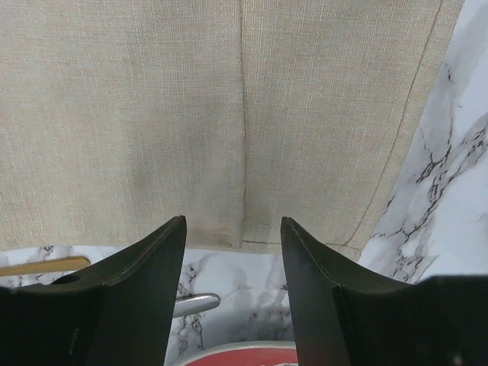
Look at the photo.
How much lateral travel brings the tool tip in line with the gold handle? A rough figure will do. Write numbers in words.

One hundred fifteen millimetres to the left

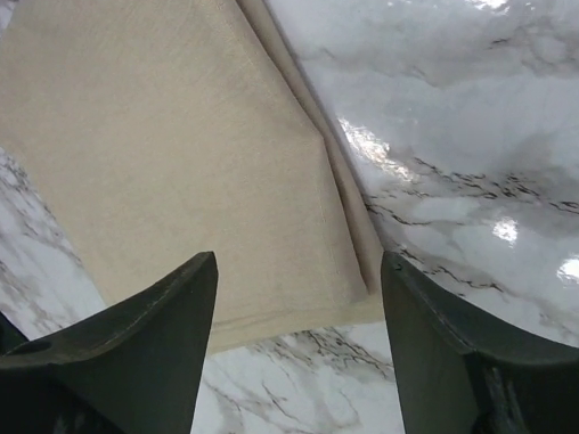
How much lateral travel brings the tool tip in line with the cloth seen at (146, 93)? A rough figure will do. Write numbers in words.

Ninety-one millimetres to the left

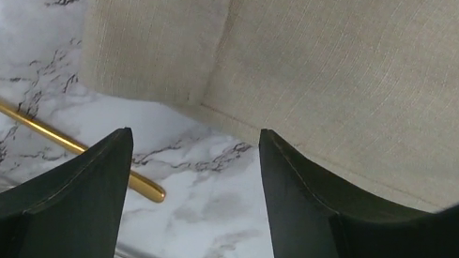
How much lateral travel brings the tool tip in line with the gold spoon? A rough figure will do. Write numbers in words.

Thirty-five millimetres to the left

